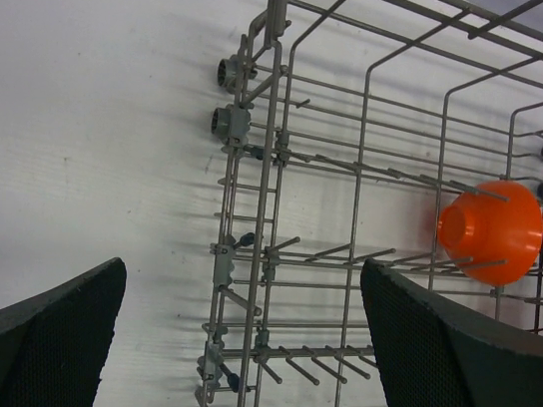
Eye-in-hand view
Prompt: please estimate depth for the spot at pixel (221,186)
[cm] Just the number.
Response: 38.4

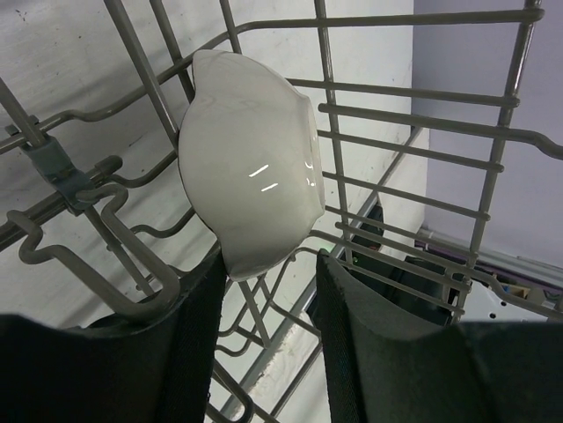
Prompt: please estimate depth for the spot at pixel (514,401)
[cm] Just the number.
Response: 3.3

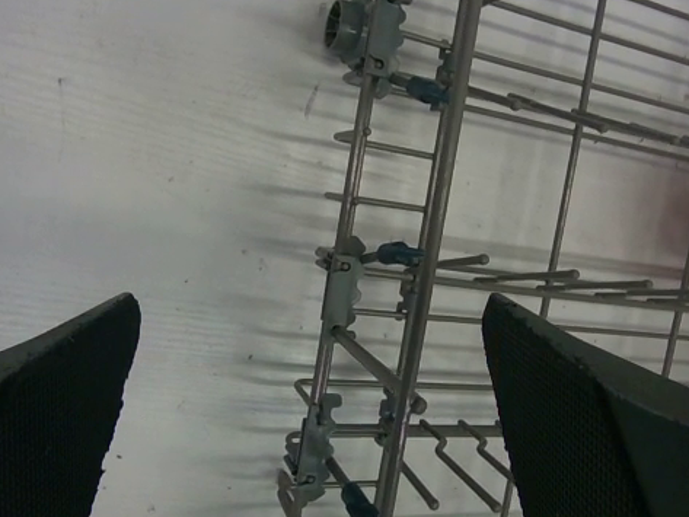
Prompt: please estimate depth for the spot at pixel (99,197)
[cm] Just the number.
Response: 28.3

